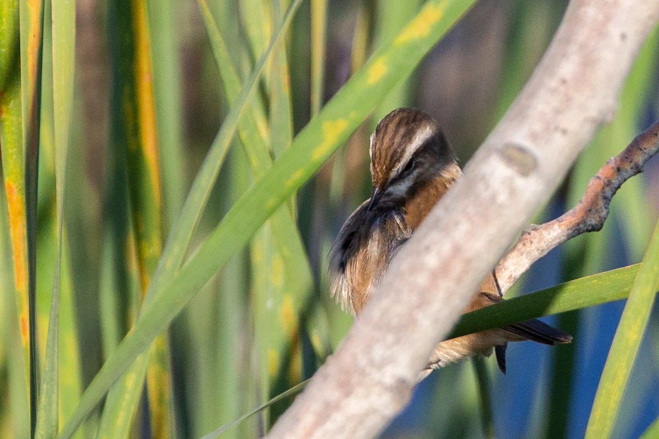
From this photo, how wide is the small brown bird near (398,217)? 1.8 inches
